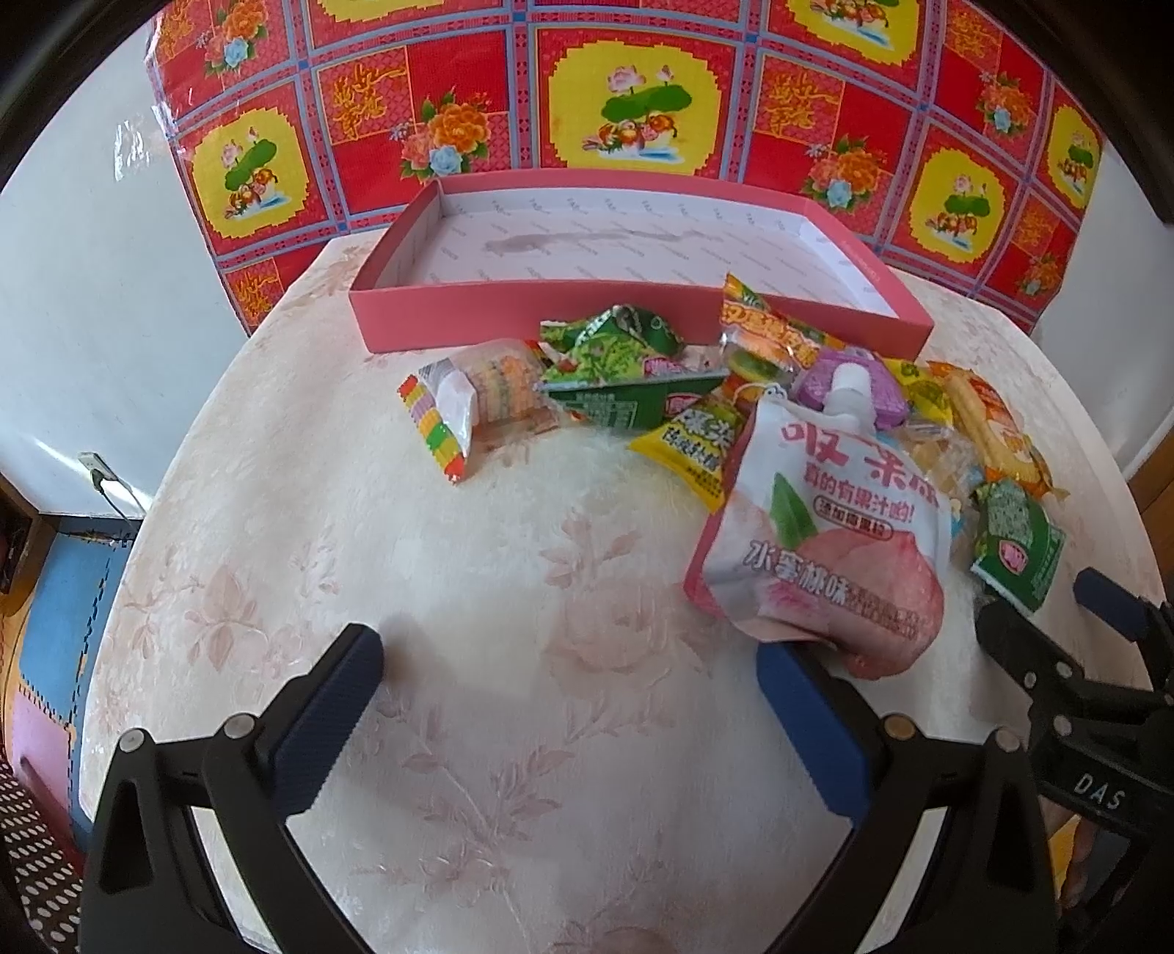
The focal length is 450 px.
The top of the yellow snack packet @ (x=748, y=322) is 3.8 cm above the tabletop.
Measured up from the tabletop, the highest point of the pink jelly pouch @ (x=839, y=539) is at 3.8 cm.
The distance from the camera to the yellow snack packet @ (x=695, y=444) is 12.9 cm.
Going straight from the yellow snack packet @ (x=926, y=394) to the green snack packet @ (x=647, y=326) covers 14.1 cm.
